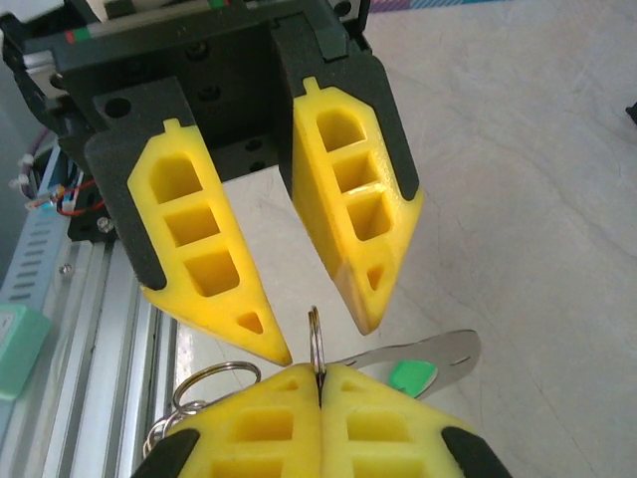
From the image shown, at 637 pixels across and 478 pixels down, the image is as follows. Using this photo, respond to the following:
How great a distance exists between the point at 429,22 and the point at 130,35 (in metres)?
0.559

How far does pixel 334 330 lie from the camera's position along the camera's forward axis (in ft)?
0.976

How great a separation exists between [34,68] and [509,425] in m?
0.303

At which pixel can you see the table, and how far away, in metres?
(518,179), 0.376 metres

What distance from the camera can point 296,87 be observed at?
99mm

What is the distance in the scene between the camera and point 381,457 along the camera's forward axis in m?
0.057

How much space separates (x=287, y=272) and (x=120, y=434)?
0.537 ft

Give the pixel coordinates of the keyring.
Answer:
(315,334)

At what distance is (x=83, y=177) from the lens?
0.384 m

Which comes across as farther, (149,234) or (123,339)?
(123,339)

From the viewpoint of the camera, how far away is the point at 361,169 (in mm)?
104

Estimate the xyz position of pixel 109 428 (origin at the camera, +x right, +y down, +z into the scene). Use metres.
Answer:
(-0.139, 0.128, 0.263)

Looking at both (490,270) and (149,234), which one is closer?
(149,234)

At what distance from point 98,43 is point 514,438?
299 mm

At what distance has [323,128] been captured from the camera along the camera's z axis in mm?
103

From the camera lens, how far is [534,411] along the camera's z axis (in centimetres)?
26.0

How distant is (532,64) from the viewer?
1.581 feet

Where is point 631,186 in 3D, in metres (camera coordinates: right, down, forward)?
(0.300, -0.051, 0.366)

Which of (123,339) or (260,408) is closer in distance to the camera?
(260,408)
